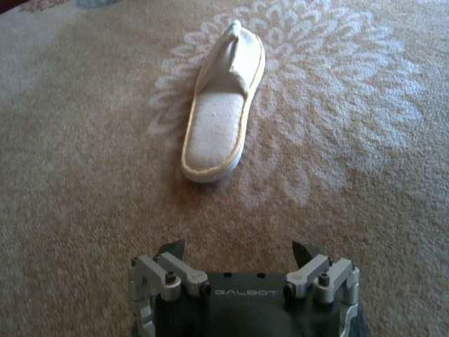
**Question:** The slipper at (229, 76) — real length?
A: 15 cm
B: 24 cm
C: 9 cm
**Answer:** B

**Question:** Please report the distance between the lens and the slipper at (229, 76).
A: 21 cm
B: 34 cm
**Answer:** B

